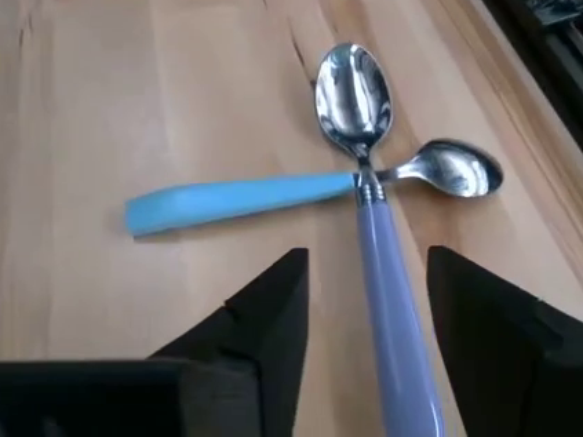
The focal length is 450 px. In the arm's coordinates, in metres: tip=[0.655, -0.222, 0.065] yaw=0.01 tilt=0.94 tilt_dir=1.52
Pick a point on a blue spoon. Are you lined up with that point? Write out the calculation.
Blue spoon: pixel (241, 200)
Where the gripper would land if lowered vertically: (346, 329)
Offset right in the picture ≈ -0.040 m
Offset up in the picture ≈ 0.043 m
Picture right, in the arm's axes = (cos(yaw), sin(yaw)) = (cos(0.01), sin(0.01)) = (1.000, 0.010)
Picture up, in the arm's axes = (-sin(yaw), cos(yaw)) = (-0.010, 1.000)
Move = offset right · picture right + offset up · picture up = -0.040 · (1.000, 0.010) + 0.043 · (-0.010, 1.000) = (-0.040, 0.043) m
Goal = tip + move = (0.655, -0.222) + (-0.040, 0.043) = (0.615, -0.179) m
Distance to move = √((-0.040)² + 0.043²) = 0.059 m
Lined up (within 0.02 m)? 0.059 ≥ 0.02, so no
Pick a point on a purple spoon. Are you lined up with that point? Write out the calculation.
Purple spoon: pixel (379, 265)
Where the gripper would land if lowered vertically: (346, 329)
Offset right in the picture ≈ 0.011 m
Offset up in the picture ≈ 0.020 m
Picture right, in the arm's axes = (cos(yaw), sin(yaw)) = (cos(0.01), sin(0.01)) = (1.000, 0.010)
Picture up, in the arm's axes = (-sin(yaw), cos(yaw)) = (-0.010, 1.000)
Move = offset right · picture right + offset up · picture up = 0.011 · (1.000, 0.010) + 0.020 · (-0.010, 1.000) = (0.011, 0.020) m
Goal = tip + move = (0.655, -0.222) + (0.011, 0.020) = (0.666, -0.202) m
Distance to move = √(0.011² + 0.020²) = 0.023 m
Lined up (within 0.02 m)? 0.023 ≥ 0.02, so no
